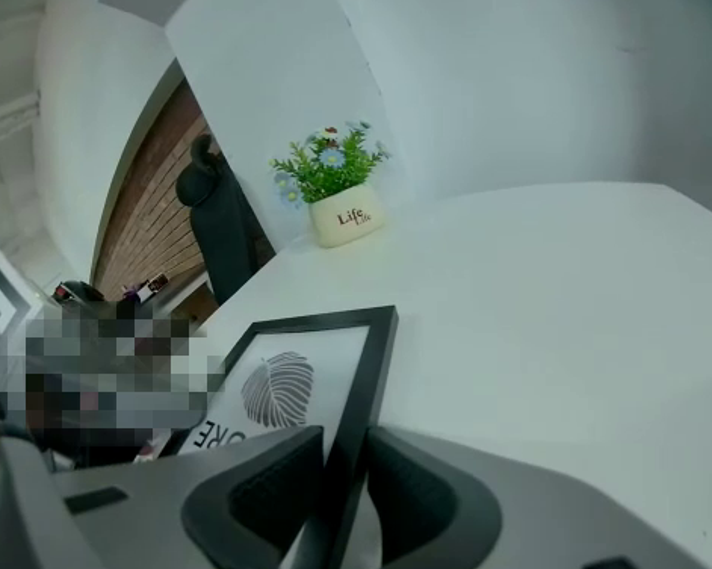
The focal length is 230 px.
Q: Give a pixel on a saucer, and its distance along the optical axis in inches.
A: I don't see a saucer.
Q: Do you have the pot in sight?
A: Yep
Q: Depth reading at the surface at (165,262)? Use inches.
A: 51.9 in.
